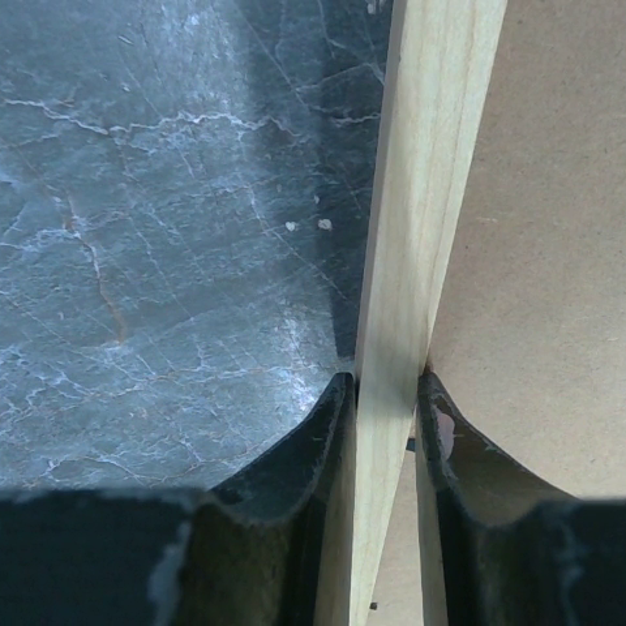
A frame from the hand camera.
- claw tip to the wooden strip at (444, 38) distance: 85 millimetres
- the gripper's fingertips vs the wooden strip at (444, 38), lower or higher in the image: lower
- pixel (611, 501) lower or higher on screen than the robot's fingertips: lower
